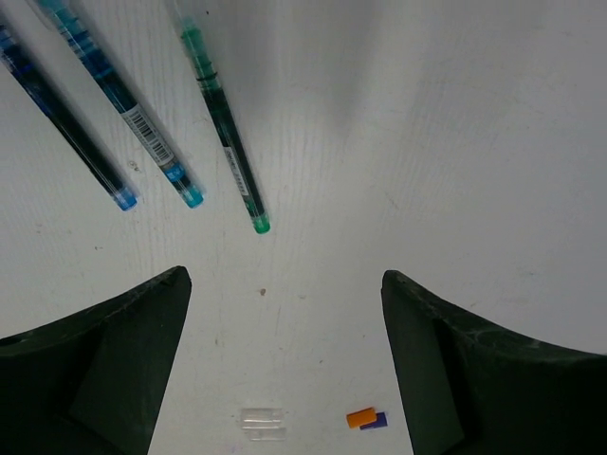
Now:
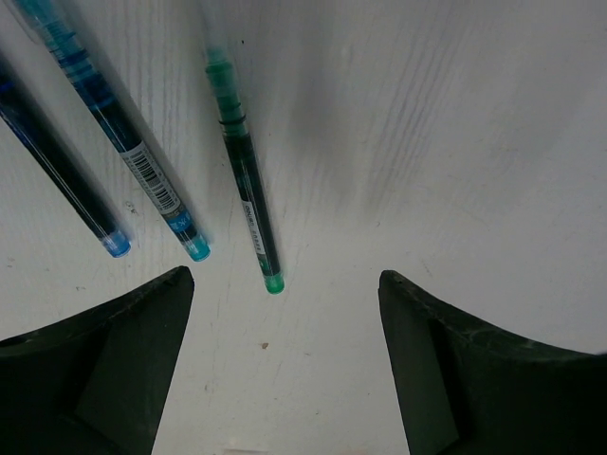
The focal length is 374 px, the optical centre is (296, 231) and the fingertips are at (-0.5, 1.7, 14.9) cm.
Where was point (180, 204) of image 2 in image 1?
[174, 156]
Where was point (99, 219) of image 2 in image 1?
[109, 176]
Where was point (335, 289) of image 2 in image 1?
[315, 228]
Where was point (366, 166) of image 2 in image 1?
[321, 109]
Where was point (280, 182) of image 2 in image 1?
[254, 132]
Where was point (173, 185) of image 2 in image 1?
[166, 140]
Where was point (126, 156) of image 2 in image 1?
[126, 116]
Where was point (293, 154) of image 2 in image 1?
[261, 105]
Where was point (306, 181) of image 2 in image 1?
[274, 128]
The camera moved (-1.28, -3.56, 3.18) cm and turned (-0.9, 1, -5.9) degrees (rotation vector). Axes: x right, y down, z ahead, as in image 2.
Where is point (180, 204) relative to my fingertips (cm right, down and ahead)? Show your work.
In image 1: (174, 156)
Lens distortion: small
Without the rotation = (174, 156) rotated by (0.9, -1, 5.9) degrees = (175, 137)
Parallax in y = 137 − 204 = -67 px
Pixels from centre = 137 − 231 = -94 px
Depth = (focal length × move down − pixels from centre × move ahead) ÷ parallax = (374 × (-3.56) − (-94) × 3.18) ÷ (-67) = (-1331.44 − (-298.92)) ÷ (-67) = -1032.52 ÷ (-67) = 15.4 cm
Right of the camera = (x − centre x) × depth ÷ focal length = (180 − 296) × 15.4 ÷ 374 = -4.8 cm
Down from the camera = (y − centre y) × depth ÷ focal length = (204 − 231) × 15.4 ÷ 374 = -1.1 cm
Offset = (right, down, depth) − fingertips = (-4.8, -1.1, 15.4) − (-0.5, 1.7, 14.9) = (-4.3, -2.8, 0.5) cm
Between the fingers? no
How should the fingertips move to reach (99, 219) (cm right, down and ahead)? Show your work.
In image 1: (109, 176)
Lens distortion: small
Without the rotation = (109, 176) rotated by (0.9, -1, 5.9) degrees = (107, 150)
Parallax in y = 150 − 219 = -69 px
Pixels from centre = 150 − 231 = -81 px
Depth = (focal length × move down − pixels from centre × move ahead) ÷ parallax = (374 × (-3.56) − (-81) × 3.18) ÷ (-69) = (-1331.44 − (-257.58)) ÷ (-69) = -1073.86 ÷ (-69) = 15.6 cm
Right of the camera = (x − centre x) × depth ÷ focal length = (99 − 296) × 15.6 ÷ 374 = -8.2 cm
Down from the camera = (y − centre y) × depth ÷ focal length = (219 − 231) × 15.6 ÷ 374 = -0.5 cm
Offset = (right, down, depth) − fingertips = (-8.2, -0.5, 15.6) − (-0.5, 1.7, 14.9) = (-7.7, -2.2, 0.7) cm
Between the fingers? no
